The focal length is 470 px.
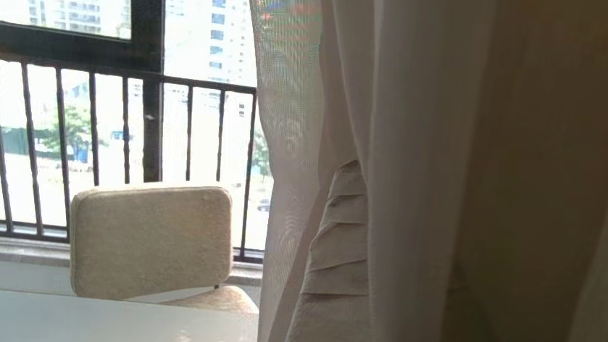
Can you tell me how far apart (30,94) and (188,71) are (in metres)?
0.631

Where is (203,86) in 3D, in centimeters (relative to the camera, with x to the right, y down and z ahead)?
(-39.8, -33.6, 194.5)

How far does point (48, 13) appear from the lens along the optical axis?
189.8 cm

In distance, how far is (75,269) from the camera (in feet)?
5.116

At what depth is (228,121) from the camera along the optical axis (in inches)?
77.31

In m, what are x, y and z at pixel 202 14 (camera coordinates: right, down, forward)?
(-0.391, -0.608, 1.891)

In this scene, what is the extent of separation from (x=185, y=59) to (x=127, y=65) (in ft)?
0.740

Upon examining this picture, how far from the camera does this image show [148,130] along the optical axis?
1986mm

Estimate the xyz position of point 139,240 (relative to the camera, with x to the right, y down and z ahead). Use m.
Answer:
(-0.553, 0.239, 1.619)

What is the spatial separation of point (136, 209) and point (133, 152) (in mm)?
498

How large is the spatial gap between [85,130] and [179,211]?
654 millimetres

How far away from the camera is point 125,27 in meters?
1.908

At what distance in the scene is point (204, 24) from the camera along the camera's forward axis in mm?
1902

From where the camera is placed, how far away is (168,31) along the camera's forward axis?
6.280ft

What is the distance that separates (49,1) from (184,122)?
667 millimetres

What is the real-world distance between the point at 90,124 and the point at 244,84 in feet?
2.144

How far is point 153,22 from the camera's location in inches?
74.46

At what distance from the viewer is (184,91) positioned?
1.948 metres
